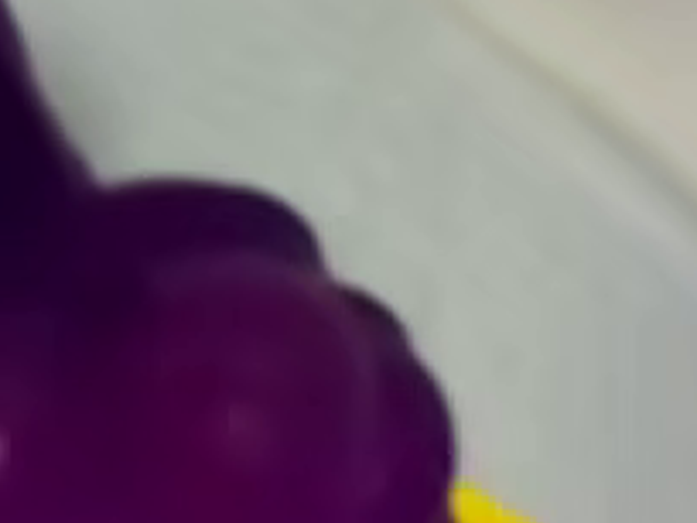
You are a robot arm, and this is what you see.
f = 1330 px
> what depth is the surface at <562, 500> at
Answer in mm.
430 mm
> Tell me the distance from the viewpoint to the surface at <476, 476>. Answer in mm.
415 mm
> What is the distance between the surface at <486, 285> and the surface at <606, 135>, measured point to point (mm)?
77 mm
